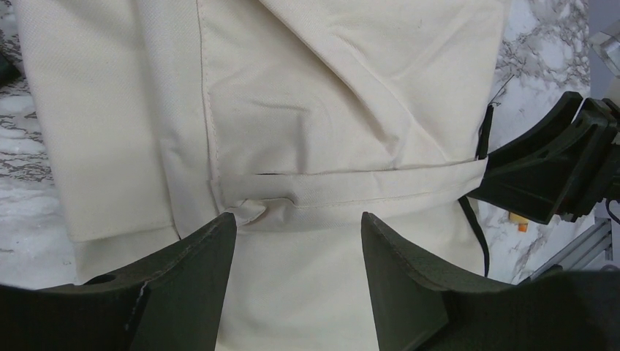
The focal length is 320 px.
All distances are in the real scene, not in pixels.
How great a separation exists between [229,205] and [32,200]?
0.112 metres

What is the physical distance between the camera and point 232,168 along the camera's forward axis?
0.594 feet

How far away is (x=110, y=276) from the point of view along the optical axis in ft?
0.254

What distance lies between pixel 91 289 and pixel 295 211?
12.9 centimetres

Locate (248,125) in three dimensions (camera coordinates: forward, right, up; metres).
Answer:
(0.180, -0.036, 0.031)

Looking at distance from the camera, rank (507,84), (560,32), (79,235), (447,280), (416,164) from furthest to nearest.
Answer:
(560,32)
(507,84)
(416,164)
(79,235)
(447,280)

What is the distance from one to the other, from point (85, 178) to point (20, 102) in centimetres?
6.1

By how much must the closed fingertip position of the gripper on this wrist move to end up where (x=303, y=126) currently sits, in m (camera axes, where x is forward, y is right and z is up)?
(0.035, 0.001, 0.049)

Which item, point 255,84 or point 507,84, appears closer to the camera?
point 255,84

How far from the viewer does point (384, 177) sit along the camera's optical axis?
22.2cm

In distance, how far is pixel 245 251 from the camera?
0.202 meters

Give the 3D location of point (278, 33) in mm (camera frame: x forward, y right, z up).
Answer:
(178, -19, 83)

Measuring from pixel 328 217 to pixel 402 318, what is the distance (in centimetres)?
11.8

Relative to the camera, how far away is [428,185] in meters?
0.244

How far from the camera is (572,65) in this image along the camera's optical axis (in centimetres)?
53.0

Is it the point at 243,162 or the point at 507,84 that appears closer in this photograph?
the point at 243,162

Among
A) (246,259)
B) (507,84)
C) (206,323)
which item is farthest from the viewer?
(507,84)

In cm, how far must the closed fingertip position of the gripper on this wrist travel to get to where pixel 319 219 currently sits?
4.9

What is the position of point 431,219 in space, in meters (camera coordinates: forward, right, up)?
(0.289, 0.108, -0.037)

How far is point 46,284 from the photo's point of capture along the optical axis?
0.185 metres

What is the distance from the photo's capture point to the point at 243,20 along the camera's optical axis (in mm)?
172

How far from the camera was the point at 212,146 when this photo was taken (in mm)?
175

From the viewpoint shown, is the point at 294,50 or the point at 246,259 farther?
the point at 246,259

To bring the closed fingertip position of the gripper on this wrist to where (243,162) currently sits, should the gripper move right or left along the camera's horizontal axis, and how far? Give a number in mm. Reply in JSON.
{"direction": "left", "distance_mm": 33}

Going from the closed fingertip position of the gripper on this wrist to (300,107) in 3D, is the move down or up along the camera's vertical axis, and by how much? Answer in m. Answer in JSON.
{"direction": "up", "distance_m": 0.060}

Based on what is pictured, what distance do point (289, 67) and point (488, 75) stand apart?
0.555 feet

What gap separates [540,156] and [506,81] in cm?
20.7
